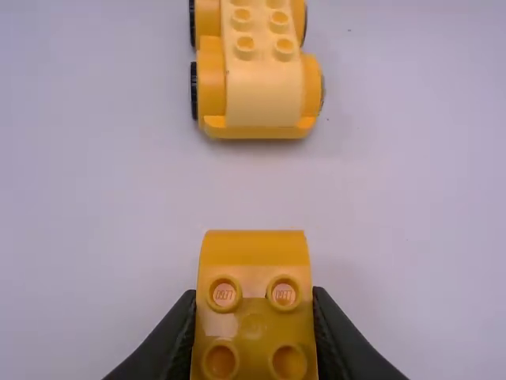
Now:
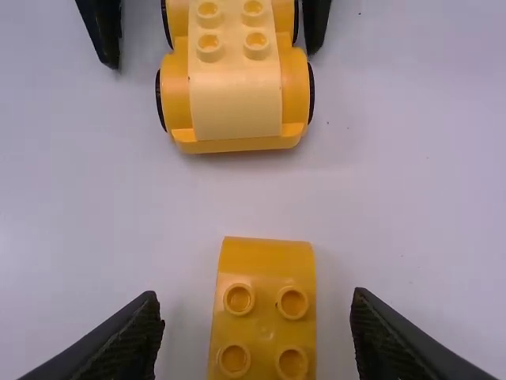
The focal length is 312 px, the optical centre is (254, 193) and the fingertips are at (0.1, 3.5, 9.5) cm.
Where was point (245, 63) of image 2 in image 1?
[274, 63]
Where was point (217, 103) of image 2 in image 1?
[249, 95]
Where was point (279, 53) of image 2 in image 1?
[300, 57]
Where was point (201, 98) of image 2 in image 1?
[236, 90]
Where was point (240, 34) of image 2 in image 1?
[269, 38]
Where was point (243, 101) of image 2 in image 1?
[270, 95]
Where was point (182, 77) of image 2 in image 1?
[217, 70]
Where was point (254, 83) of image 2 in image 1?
[282, 81]
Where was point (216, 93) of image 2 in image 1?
[249, 86]
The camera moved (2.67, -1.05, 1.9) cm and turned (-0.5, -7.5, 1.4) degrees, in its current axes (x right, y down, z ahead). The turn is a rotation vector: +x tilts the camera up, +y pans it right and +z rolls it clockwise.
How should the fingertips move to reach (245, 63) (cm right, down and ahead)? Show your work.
In image 1: (274, 63)
Lens distortion: small
With the camera's turn undone = (274, 63) rotated by (0.5, 7.5, -1.4) degrees = (312, 57)
Parallax in x = 312 - 245 = 67 px
Pixels from centre = 312 - 254 = 58 px
Depth = (focal length * move right - pixels from centre * move ahead) / parallax = (312 * 2.67 - 58 * 1.9) / 67 = (833.04 - 110.2) / 67 = 722.84 / 67 = 10.8 cm
Right of the camera = (x - centre x) * depth / focal length = (245 - 254) * 10.8 / 312 = -0.3 cm
Down from the camera = (y - centre y) * depth / focal length = (63 - 193) * 10.8 / 312 = -4.5 cm
From the fingertips = (right, down, depth) - fingertips = (-0.3, -4.5, 10.8) - (0.1, 3.5, 9.5) = (-0.4, -8.0, 1.3) cm
Would closing now pinch that exact spot? no
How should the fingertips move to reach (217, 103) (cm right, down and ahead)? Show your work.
In image 1: (249, 95)
Lens distortion: small
With the camera's turn undone = (249, 95) rotated by (0.5, 7.5, -1.4) degrees = (288, 91)
Parallax in x = 288 - 217 = 71 px
Pixels from centre = 288 - 254 = 34 px
Depth = (focal length * move right - pixels from centre * move ahead) / parallax = (312 * 2.67 - 34 * 1.9) / 71 = (833.04 - 64.6) / 71 = 768.44 / 71 = 10.8 cm
Right of the camera = (x - centre x) * depth / focal length = (217 - 254) * 10.8 / 312 = -1.3 cm
Down from the camera = (y - centre y) * depth / focal length = (103 - 193) * 10.8 / 312 = -3.1 cm
From the fingertips = (right, down, depth) - fingertips = (-1.3, -3.1, 10.8) - (0.1, 3.5, 9.5) = (-1.4, -6.6, 1.3) cm
Would closing now pinch that exact spot? no
